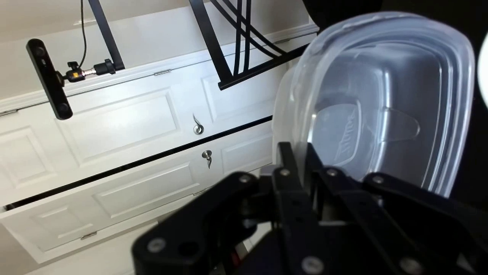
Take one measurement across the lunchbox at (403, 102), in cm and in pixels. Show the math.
True size: about 11.9 cm
Endpoints: (289, 92), (471, 109)
Apparent size = sqrt((471 - 289)^2 + (109 - 92)^2) = 183 px
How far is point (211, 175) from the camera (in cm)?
177.8
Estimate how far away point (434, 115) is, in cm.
19.1
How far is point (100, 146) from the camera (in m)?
1.43
